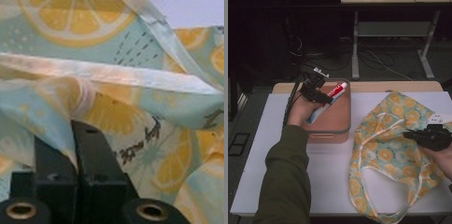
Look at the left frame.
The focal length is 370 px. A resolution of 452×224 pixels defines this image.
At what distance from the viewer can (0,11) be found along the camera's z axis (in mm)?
155

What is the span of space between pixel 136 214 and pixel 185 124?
0.370 ft

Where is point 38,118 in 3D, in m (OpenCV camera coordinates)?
(-0.020, 0.002, 0.101)

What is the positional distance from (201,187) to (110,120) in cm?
6.7

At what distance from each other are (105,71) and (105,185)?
0.096 metres

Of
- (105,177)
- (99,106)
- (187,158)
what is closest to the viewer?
(105,177)

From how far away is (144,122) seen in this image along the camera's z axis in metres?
0.169

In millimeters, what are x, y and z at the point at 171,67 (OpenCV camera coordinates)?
(25, -19, 174)

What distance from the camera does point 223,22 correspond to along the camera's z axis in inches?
13.23

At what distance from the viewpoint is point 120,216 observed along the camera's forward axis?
0.070 metres

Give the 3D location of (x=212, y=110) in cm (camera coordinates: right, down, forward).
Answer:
(4.2, -0.1, 17.6)

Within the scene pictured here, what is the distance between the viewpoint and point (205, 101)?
0.169 metres

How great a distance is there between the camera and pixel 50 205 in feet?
0.249

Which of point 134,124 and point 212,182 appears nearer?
point 134,124

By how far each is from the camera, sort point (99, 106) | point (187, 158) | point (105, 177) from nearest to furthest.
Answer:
point (105, 177), point (99, 106), point (187, 158)

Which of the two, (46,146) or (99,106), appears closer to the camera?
(46,146)

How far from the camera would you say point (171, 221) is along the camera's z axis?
0.068 m

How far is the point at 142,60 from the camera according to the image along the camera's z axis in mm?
171

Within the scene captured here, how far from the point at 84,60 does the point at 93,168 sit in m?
0.092

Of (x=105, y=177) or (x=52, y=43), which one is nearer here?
(x=105, y=177)

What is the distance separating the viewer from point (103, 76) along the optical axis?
16.5 cm

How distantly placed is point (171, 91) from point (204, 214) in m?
0.066
